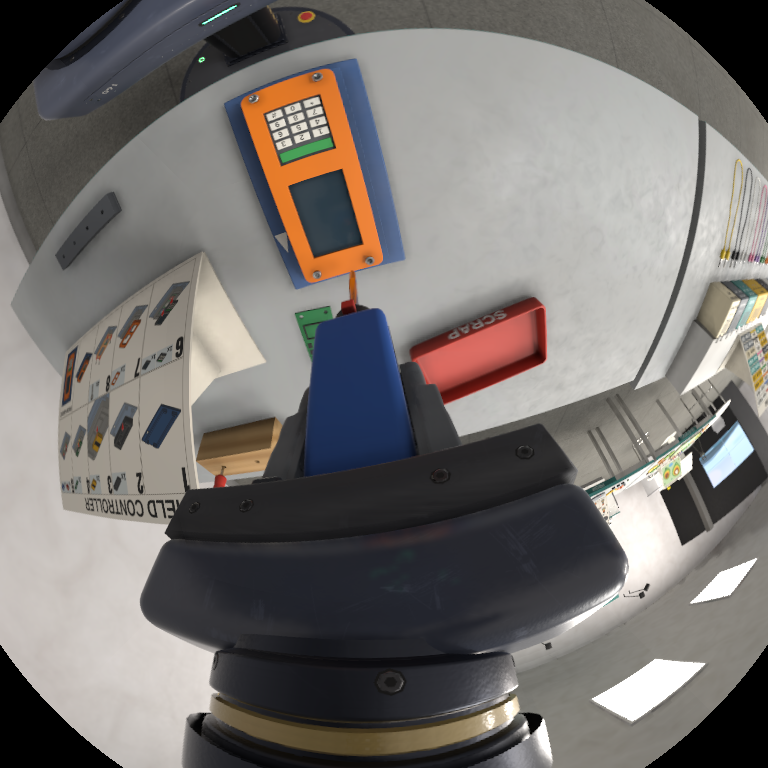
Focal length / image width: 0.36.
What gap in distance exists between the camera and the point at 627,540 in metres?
4.442

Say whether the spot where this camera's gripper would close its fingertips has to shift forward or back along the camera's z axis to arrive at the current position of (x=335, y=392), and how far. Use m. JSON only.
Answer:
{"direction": "back", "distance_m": 0.041}

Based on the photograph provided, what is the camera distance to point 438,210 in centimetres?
27.7

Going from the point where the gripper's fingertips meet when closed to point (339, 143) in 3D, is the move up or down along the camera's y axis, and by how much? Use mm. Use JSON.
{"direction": "up", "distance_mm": 211}

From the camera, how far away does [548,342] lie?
44.5 centimetres

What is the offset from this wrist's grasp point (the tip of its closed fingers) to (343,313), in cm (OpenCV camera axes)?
(-1.4, -4.6, 0.9)

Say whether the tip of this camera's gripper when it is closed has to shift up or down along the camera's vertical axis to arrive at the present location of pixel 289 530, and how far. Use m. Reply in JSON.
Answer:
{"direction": "down", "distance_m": 0.030}

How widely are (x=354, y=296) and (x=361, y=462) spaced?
0.150m

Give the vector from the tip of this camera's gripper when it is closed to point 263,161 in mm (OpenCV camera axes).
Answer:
(-96, -200, 21)

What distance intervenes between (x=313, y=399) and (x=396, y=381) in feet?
0.117

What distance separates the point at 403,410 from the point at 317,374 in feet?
0.149

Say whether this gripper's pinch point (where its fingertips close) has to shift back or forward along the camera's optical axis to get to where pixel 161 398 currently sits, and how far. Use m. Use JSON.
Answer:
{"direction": "forward", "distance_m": 0.065}

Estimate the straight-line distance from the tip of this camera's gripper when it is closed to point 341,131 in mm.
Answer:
222

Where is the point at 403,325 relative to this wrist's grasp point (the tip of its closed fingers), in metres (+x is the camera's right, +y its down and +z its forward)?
(0.039, -0.086, 0.234)

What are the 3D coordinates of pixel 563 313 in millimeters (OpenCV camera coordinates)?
(307, -121, 401)

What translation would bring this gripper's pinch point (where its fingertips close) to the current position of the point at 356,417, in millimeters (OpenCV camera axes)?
(1, 10, -52)

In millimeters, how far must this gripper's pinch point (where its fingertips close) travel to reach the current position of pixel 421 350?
258

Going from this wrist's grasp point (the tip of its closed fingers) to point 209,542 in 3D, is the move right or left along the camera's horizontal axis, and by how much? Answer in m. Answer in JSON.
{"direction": "left", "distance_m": 0.034}

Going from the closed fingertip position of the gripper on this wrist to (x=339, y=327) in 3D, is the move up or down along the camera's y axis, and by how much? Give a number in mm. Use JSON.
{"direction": "up", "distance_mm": 33}

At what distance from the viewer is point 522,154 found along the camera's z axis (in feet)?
0.730
